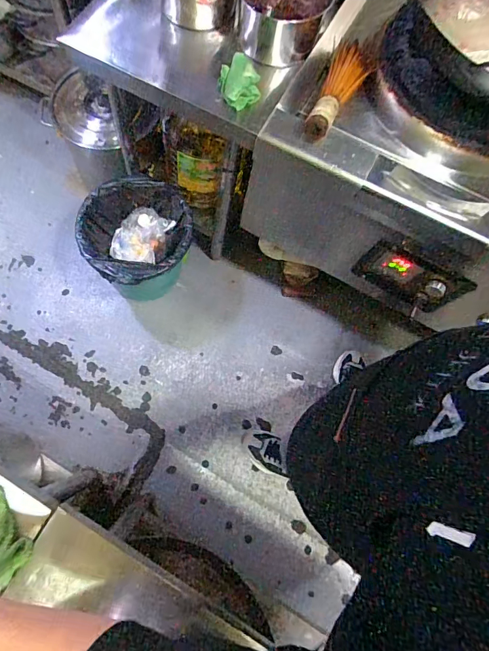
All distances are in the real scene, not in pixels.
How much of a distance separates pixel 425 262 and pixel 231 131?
50.9 centimetres

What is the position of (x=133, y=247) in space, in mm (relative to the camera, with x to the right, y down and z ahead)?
(-394, -275, 1365)

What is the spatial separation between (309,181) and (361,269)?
0.325 meters

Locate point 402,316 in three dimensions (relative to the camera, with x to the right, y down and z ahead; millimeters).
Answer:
(425, -32, 1171)

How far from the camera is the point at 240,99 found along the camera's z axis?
786 millimetres

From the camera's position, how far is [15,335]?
4.455ft

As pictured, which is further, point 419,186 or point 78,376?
point 78,376

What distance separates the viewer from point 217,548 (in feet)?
4.128

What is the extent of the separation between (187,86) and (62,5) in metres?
0.720

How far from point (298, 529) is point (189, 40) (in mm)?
1385

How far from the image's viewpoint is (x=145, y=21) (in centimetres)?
86.0

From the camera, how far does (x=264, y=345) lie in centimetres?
148.2

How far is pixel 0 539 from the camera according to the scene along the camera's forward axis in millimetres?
537

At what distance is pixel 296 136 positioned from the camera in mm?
774

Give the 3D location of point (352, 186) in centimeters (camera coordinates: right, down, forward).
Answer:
(20.7, -27.8, 81.7)

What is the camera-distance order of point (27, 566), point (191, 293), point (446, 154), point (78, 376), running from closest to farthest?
point (27, 566), point (446, 154), point (78, 376), point (191, 293)

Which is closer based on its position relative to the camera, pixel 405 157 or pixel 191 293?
pixel 405 157

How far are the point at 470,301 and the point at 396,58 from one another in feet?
1.798

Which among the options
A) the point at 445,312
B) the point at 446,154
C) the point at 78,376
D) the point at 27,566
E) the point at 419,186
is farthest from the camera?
the point at 78,376

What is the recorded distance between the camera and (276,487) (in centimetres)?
136.4

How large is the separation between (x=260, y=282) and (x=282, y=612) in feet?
3.248

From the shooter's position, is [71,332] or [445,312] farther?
[71,332]

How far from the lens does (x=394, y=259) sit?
0.981 metres
